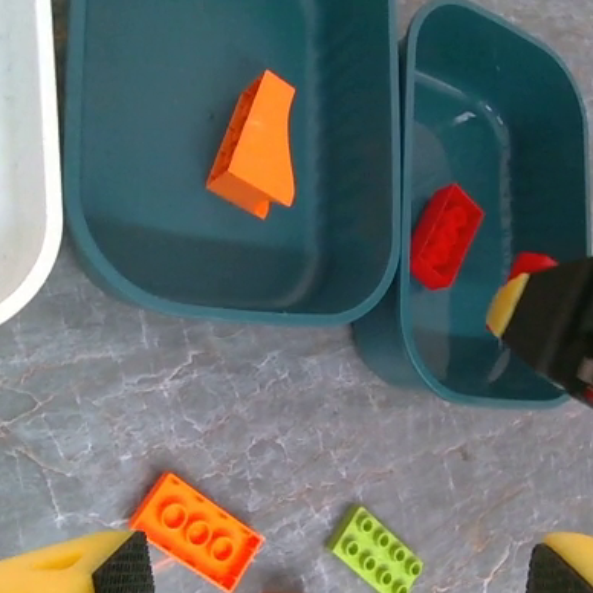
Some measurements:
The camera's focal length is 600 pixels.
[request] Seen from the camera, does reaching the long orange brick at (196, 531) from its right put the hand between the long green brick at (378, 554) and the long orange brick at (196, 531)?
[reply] Yes.
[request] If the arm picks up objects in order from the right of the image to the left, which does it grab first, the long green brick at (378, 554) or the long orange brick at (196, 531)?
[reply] The long green brick.
